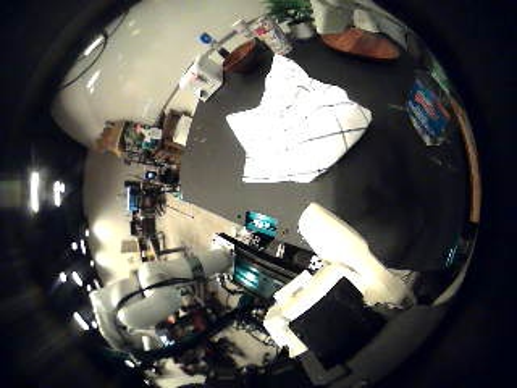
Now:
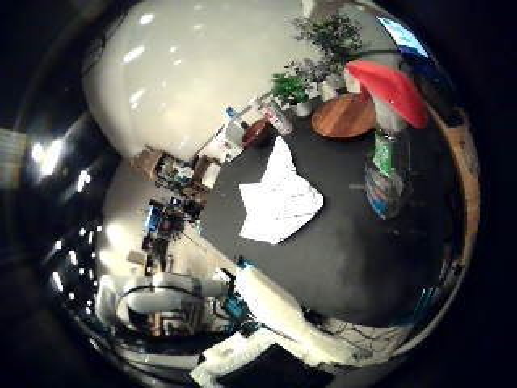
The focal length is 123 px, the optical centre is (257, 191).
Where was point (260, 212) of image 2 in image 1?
[270, 142]
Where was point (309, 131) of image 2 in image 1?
[318, 51]
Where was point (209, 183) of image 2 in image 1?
[181, 141]
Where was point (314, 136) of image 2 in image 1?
[326, 55]
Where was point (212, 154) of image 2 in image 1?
[180, 106]
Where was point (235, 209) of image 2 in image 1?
[224, 153]
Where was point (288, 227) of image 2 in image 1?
[327, 151]
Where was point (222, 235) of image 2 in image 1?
[212, 191]
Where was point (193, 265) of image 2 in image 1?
[185, 237]
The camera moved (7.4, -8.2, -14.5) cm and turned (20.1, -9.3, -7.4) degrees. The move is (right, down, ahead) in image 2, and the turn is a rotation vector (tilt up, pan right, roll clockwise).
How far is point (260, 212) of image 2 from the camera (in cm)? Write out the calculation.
Match in image 1: (270, 142)
Lens distortion: small
Corrected for the turn = (270, 142) rotated by (-20.1, 9.3, 7.4) degrees = (293, 190)
Parallax in x = 293 - 260 = 33 px
Pixels from centre = 293 - 257 = 36 px
Depth = (focal length * move right - pixels from centre * move ahead) / parallax = (123 * 7.4 - 36 * (-14.5)) / 33 = (910.2 - (-522)) / 33 = 1432.2 / 33 = 43.4 cm
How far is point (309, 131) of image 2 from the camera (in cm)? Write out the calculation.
Match in image 1: (318, 51)
Lens distortion: too large to triangulate
Depth by eye ~ 46.9 cm
